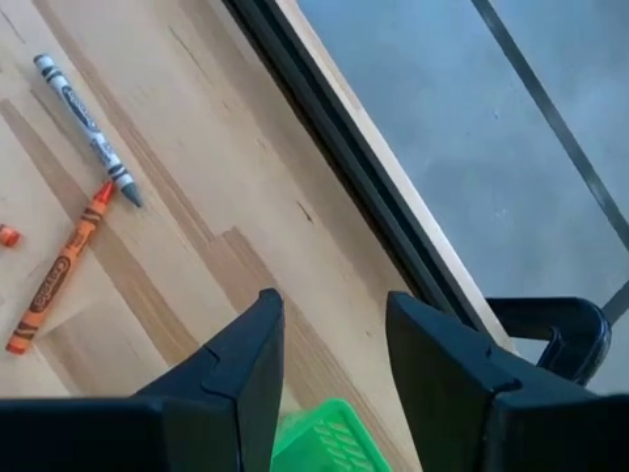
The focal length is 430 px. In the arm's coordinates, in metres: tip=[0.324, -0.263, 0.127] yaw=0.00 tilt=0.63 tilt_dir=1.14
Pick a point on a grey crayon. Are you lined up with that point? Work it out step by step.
Grey crayon: at (85, 125)
Spot straight below the gripper: (249, 317)
Error right in the picture ≈ -0.090 m
Error up in the picture ≈ 0.096 m
Picture right, in the arm's axes = (cos(yaw), sin(yaw)) = (cos(0.00), sin(0.00)) = (1.000, 0.000)
Picture up, in the arm's axes = (-sin(yaw), cos(yaw)) = (0.000, 1.000)
Move = error right · picture right + error up · picture up = -0.090 · (1.000, 0.000) + 0.096 · (0.000, 1.000) = (-0.090, 0.096) m
Goal = tip + move = (0.324, -0.263) + (-0.090, 0.096) = (0.234, -0.167) m
Distance to move = √((-0.090)² + 0.096²) = 0.132 m
Lined up (within 0.02 m)? 0.132 ≥ 0.02, so no
